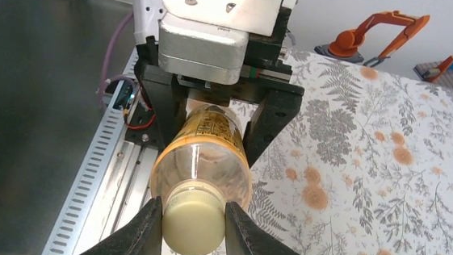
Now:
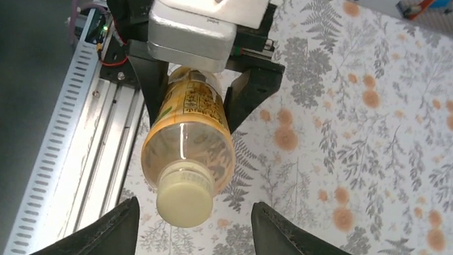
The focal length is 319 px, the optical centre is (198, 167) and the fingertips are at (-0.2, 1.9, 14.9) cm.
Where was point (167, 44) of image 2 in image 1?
[177, 54]
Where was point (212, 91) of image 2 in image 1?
[230, 122]
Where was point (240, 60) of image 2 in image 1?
[256, 83]
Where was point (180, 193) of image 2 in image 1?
[189, 212]
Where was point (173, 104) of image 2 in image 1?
[186, 130]
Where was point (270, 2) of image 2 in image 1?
[282, 5]
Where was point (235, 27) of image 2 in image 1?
[247, 34]
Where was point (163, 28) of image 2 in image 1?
[173, 36]
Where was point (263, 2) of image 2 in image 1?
[275, 6]
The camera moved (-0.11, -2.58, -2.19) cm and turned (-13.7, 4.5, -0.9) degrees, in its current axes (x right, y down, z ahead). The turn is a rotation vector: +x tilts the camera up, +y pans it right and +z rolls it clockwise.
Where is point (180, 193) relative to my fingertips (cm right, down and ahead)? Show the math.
In image 1: (189, 212)
Lens distortion: small
With the camera's turn undone = (189, 212) rotated by (13.7, -4.5, 0.9) degrees = (164, 135)
Parallax in y = 135 - 193 = -58 px
Pixels from centre = 135 - 167 = -32 px
Depth = (focal length * move down - pixels from centre * move ahead) / parallax = (319 * (-2.58) - (-32) * (-2.19)) / (-58) = (-823.02 - 70.08) / (-58) = -893.1 / (-58) = 15.4 cm
Right of the camera = (x - centre x) * depth / focal length = (180 - 198) * 15.4 / 319 = -0.9 cm
Down from the camera = (y - centre y) * depth / focal length = (193 - 167) * 15.4 / 319 = 1.3 cm
Offset = (right, down, depth) - fingertips = (-0.9, 1.3, 15.4) - (-0.2, 1.9, 14.9) = (-0.7, -0.6, 0.5) cm
Between the fingers? maybe
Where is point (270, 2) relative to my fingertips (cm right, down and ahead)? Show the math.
In image 1: (282, 5)
Lens distortion: small
With the camera's turn undone = (282, 5) rotated by (13.7, -4.5, 0.9) degrees = (271, -100)
Parallax in y = -100 - 2 = -102 px
Pixels from centre = -100 - 167 = -267 px
Depth = (focal length * move down - pixels from centre * move ahead) / parallax = (319 * (-2.58) - (-267) * (-2.19)) / (-102) = (-823.02 - 584.73) / (-102) = -1407.75 / (-102) = 13.8 cm
Right of the camera = (x - centre x) * depth / focal length = (270 - 198) * 13.8 / 319 = 3.1 cm
Down from the camera = (y - centre y) * depth / focal length = (2 - 167) * 13.8 / 319 = -7.1 cm
Offset = (right, down, depth) - fingertips = (3.1, -7.1, 13.8) - (-0.2, 1.9, 14.9) = (3.3, -9.0, -1.1) cm
Between the fingers? no
